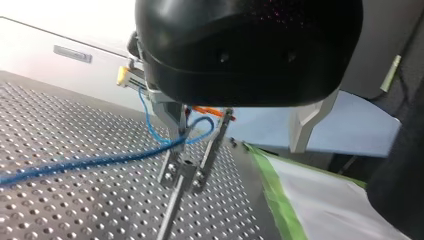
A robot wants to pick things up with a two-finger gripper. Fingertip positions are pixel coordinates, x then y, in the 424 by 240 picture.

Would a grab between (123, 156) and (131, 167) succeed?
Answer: Yes

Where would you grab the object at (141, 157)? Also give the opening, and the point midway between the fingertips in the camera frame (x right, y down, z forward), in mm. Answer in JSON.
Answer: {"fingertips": [[126, 154], [138, 170]], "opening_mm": 45, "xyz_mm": [-115, 46, 422]}

